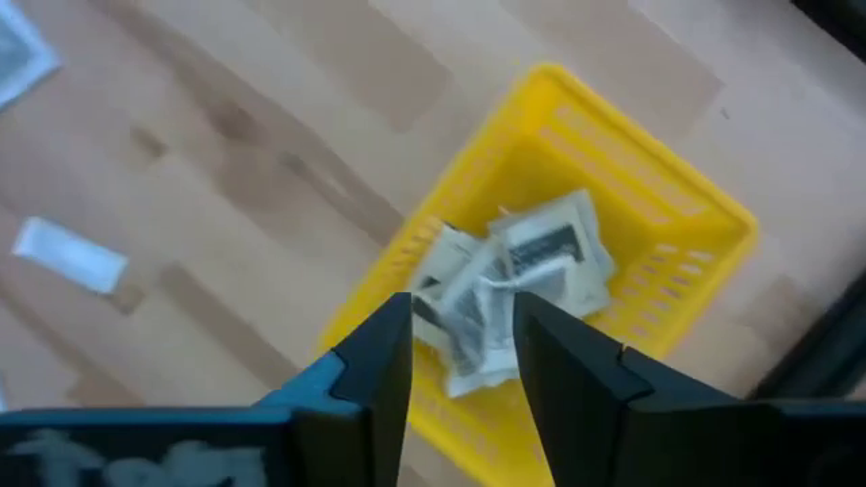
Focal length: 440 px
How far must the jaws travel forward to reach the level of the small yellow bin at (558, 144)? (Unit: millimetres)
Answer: Something like 124 millimetres.
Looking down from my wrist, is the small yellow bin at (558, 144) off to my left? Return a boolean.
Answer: False
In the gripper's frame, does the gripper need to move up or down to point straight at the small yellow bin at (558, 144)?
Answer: It's up in the gripper's frame.
